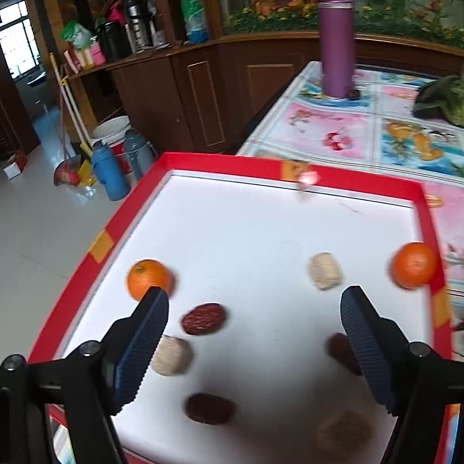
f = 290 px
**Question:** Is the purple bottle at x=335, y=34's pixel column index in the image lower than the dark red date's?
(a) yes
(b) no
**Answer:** b

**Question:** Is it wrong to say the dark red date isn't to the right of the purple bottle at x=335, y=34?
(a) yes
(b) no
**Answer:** b

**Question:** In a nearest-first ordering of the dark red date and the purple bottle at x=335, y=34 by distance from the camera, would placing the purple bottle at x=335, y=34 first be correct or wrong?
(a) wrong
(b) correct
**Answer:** a

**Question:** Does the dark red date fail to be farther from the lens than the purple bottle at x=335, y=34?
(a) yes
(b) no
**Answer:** a

